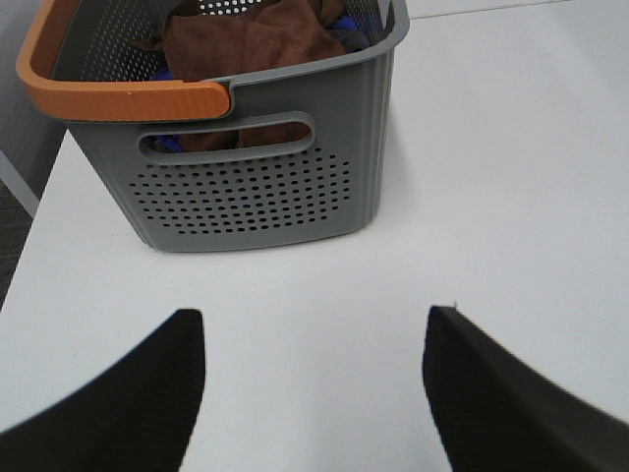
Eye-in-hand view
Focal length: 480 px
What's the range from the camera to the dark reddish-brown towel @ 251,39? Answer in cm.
Approximately 41.4 centimetres.
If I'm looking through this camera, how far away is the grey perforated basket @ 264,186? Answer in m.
0.374 metres or so.
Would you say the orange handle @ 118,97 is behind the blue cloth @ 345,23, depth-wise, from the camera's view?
No.
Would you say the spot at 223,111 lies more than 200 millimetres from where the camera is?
Yes.
